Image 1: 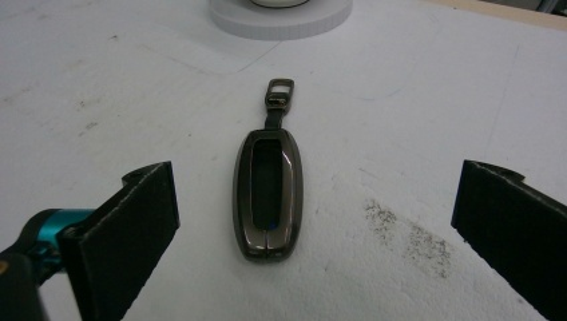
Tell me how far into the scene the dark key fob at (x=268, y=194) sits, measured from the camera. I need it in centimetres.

Depth: 17.0 centimeters.

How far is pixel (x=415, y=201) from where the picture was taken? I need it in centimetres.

The depth is 17.4 centimeters.

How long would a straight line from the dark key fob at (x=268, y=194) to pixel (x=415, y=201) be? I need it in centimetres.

Around 8.8 centimeters.

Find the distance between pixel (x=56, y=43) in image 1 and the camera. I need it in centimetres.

I'd estimate 31.2 centimeters.

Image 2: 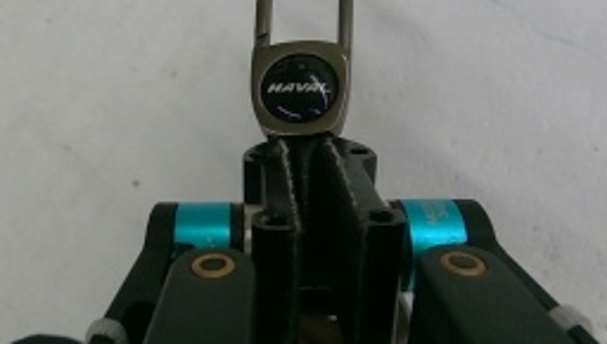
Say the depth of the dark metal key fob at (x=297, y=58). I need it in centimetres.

Roughly 10.0 centimeters.

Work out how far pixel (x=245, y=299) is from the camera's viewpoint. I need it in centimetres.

It's about 6.6 centimeters away.

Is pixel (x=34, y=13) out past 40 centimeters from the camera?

no

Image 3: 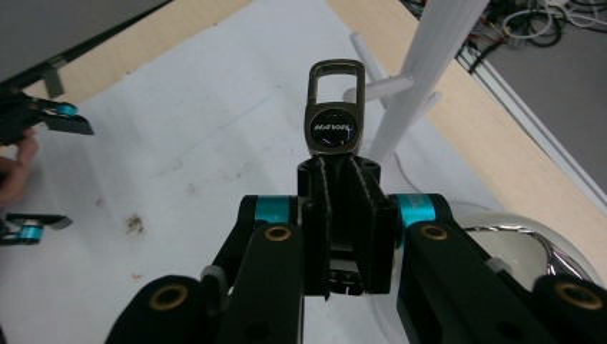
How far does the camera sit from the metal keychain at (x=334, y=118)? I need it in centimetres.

11.0 centimeters.

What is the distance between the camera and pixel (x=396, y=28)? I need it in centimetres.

Maybe 38.1 centimeters.

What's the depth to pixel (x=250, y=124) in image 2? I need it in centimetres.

It's 14.8 centimeters away.

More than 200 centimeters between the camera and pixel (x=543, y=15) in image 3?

no

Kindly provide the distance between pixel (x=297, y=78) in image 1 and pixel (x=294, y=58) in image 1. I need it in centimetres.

About 3.2 centimeters.

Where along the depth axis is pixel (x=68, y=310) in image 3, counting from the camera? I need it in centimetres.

I'd say 32.4 centimeters.

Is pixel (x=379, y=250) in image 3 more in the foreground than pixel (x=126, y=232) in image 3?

yes

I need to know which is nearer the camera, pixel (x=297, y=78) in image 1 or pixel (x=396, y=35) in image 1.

That's pixel (x=297, y=78) in image 1.

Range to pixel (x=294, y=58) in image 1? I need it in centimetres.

Roughly 27.6 centimeters from the viewpoint.

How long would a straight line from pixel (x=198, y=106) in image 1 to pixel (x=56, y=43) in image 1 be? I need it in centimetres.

It comes to 20.9 centimeters.

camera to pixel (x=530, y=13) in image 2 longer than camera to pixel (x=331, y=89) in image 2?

yes

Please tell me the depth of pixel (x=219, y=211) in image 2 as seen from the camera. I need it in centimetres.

Around 9.2 centimeters.

